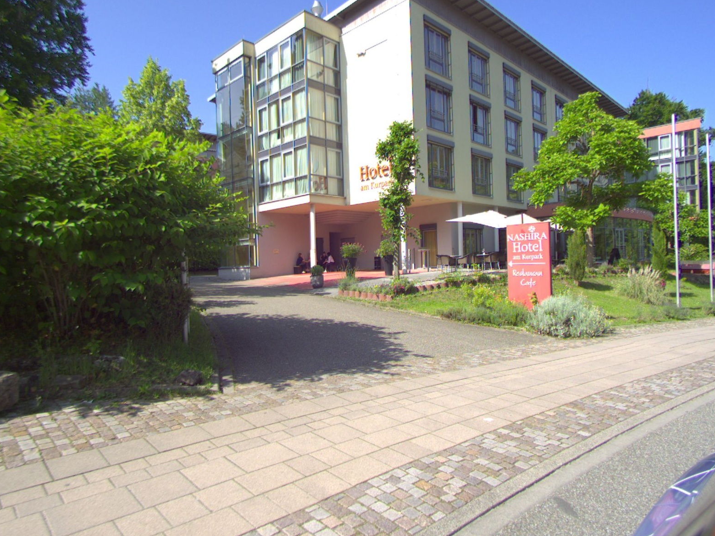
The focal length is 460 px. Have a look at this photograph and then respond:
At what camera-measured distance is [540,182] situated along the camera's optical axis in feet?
73.6

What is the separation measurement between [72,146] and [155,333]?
243cm

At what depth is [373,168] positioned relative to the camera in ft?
77.4

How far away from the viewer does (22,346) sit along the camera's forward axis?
5.09m

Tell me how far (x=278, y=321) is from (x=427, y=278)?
358 inches

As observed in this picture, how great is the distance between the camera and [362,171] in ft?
78.8

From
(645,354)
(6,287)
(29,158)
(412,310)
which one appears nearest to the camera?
(29,158)

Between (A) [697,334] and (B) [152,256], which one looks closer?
(B) [152,256]

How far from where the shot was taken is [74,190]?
188 inches

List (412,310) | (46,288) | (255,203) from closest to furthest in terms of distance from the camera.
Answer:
(46,288) → (412,310) → (255,203)

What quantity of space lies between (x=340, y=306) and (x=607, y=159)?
14.2 metres

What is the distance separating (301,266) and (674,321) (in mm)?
18837

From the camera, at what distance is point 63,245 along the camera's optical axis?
15.5 feet

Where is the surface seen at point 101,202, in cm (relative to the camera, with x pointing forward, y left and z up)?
(482, 284, 70)

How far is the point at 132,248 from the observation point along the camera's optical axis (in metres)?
5.24

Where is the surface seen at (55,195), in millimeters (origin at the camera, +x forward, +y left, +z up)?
(5047, 3534, 822)

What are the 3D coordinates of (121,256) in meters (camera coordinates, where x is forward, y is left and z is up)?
(5.44, 2.94, 0.14)

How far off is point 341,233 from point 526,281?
19949 mm

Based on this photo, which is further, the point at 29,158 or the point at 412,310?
the point at 412,310

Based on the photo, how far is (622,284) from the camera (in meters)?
18.6

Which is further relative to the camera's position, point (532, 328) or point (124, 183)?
point (532, 328)

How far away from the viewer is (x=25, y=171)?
182 inches

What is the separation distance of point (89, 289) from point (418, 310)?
8.80 metres
